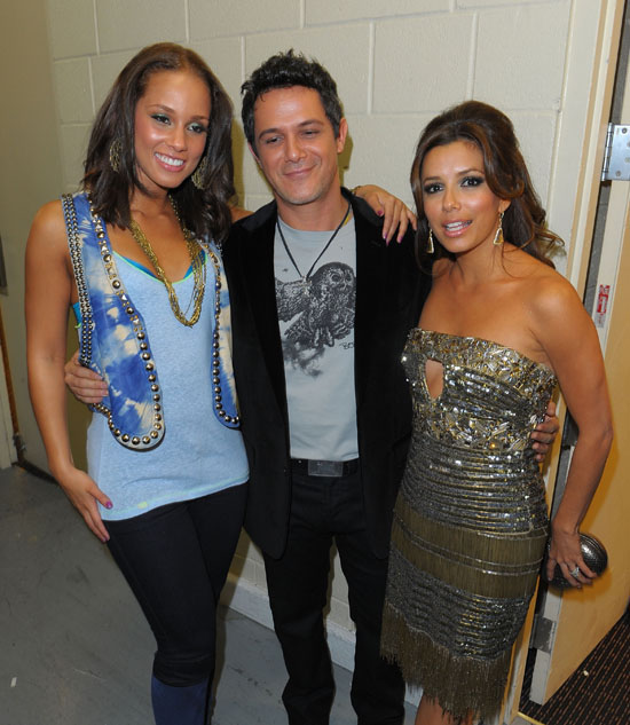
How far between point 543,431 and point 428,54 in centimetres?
104

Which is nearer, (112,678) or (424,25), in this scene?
(424,25)

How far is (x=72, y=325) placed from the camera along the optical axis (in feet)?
9.86

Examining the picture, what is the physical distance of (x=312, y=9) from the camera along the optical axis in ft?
6.14

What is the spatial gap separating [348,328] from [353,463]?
1.15ft

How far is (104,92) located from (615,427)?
221 cm

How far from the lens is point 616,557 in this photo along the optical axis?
224 cm

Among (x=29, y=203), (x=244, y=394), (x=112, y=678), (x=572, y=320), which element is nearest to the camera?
(x=572, y=320)

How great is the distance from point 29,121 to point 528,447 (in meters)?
2.71

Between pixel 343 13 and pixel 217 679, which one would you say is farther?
pixel 217 679

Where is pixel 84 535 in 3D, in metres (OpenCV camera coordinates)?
(-1.13, 0.85, 3.10)

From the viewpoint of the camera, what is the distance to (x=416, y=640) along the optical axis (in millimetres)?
1558

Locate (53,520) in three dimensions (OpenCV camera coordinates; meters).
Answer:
(-1.34, 0.81, 3.23)

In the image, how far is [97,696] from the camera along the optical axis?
2139 mm

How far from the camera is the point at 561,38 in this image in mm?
1475

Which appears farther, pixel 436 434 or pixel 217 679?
pixel 217 679

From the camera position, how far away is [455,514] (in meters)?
1.43

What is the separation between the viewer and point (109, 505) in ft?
4.66

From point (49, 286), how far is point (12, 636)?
1681 millimetres

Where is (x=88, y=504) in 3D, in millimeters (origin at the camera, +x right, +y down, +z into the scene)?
(-515, 323, 1438)

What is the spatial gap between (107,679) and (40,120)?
237 cm

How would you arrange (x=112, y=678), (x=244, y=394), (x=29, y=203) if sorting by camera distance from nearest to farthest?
(x=244, y=394), (x=112, y=678), (x=29, y=203)

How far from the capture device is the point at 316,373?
161 cm
